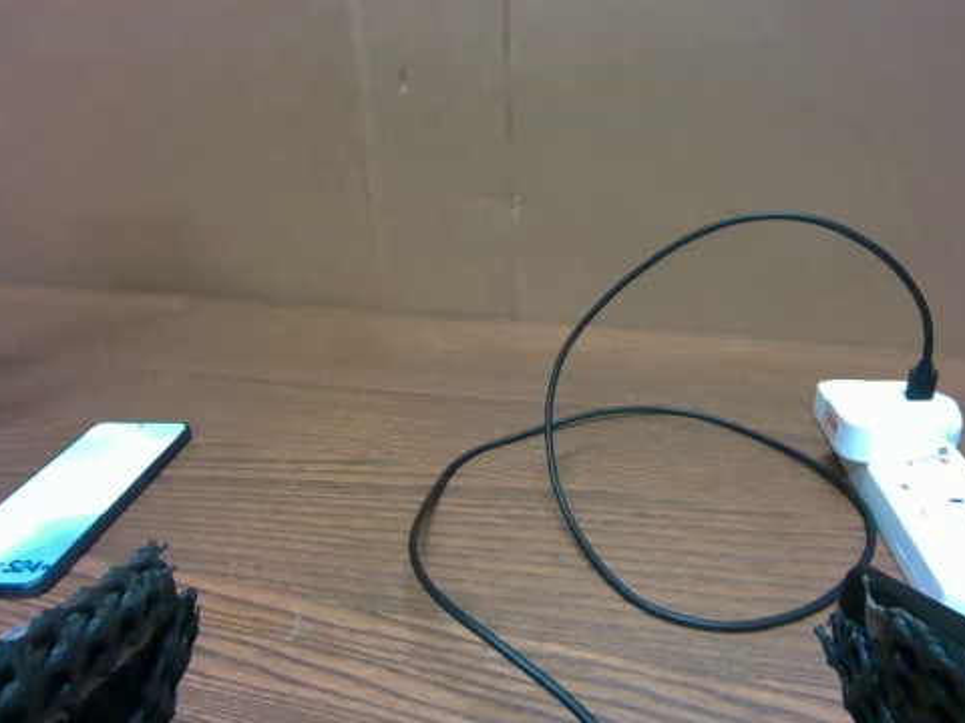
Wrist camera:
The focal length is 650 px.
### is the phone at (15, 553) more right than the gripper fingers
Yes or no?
No

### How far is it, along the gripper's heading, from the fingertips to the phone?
0.207 m

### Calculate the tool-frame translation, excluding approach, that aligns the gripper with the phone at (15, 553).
Left: 0.282 m, down: 0.176 m

